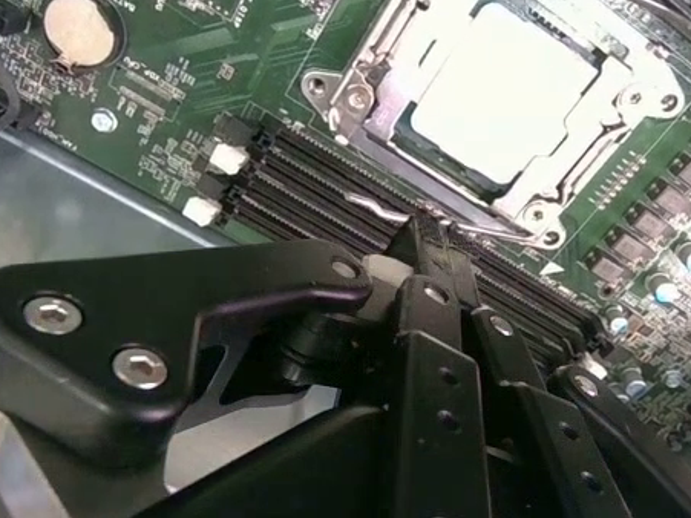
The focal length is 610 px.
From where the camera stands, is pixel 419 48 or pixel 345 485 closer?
pixel 345 485

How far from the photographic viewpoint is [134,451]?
0.069 meters

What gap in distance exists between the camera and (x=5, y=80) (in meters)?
0.186

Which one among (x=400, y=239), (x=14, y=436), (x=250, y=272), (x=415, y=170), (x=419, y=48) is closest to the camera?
(x=14, y=436)

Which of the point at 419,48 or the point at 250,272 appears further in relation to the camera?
the point at 419,48

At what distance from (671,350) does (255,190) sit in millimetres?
168

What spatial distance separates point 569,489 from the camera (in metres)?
0.076

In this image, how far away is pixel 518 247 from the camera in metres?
0.211

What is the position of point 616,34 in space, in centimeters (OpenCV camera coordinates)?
(7.9, -6.6, 17.4)

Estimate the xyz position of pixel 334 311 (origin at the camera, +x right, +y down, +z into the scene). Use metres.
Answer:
(-0.002, 0.009, 0.107)

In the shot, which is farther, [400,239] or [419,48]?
[419,48]

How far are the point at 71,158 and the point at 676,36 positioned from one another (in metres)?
0.192

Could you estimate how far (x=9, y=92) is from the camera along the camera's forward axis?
0.608 feet

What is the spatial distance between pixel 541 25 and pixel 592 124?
3.4 cm

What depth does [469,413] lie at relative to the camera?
0.084 metres

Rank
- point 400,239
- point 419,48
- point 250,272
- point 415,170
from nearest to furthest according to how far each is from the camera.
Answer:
point 250,272
point 400,239
point 419,48
point 415,170

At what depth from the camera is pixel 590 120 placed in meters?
0.182

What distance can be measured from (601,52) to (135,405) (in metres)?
0.164

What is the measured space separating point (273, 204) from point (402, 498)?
15.1 centimetres

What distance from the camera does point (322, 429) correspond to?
0.080 meters

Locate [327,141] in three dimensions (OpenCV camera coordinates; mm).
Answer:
(-6, -38, 199)

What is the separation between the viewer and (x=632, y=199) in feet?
0.652

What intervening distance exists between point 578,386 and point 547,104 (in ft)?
0.325
